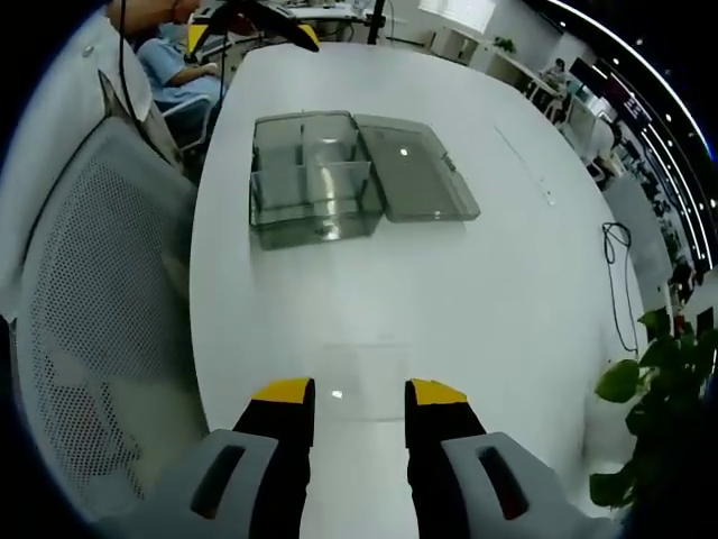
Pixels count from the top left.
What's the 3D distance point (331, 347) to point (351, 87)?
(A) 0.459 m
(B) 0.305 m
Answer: A
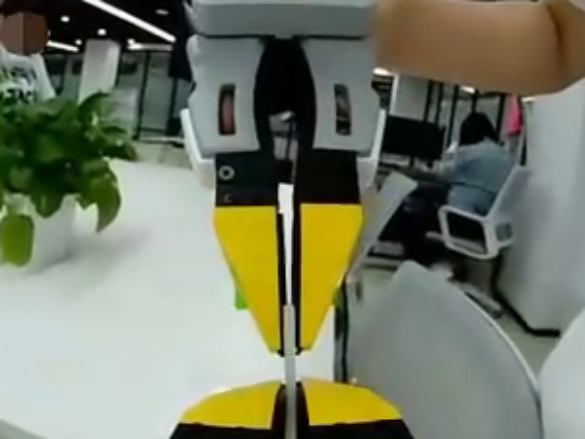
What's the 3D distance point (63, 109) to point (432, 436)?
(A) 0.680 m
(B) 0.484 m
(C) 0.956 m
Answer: A
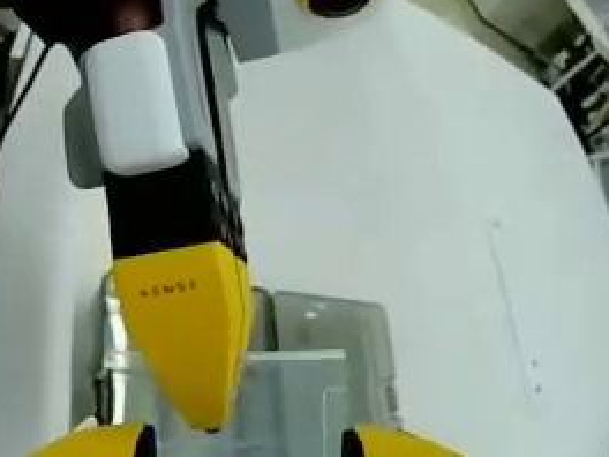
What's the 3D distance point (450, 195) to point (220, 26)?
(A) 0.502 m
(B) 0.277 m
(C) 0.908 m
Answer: A
